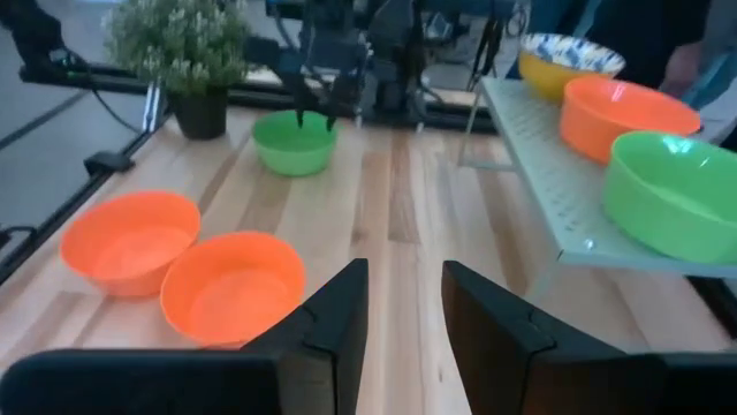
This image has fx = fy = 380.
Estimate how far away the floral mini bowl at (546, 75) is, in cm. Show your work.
Physical size ≈ 10.3 cm
Edges: (519, 64), (615, 74)
Apparent size = √((615 - 519)² + (74 - 64)²) = 97 px
Distance from the camera = focal length · physical size / apparent size = 380 · 10.3 / 97 = 40.4 cm
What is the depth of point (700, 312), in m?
0.403
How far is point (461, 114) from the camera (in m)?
0.684
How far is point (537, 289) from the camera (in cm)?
29.7
